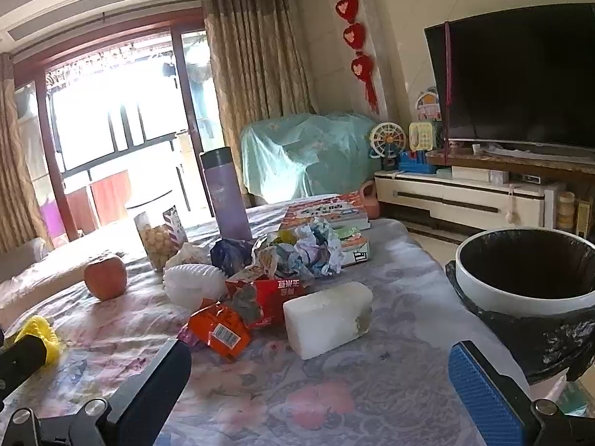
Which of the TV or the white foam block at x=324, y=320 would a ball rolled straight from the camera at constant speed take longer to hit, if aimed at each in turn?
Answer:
the TV
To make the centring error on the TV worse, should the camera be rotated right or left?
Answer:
left
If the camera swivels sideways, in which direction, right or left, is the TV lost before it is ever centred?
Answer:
left
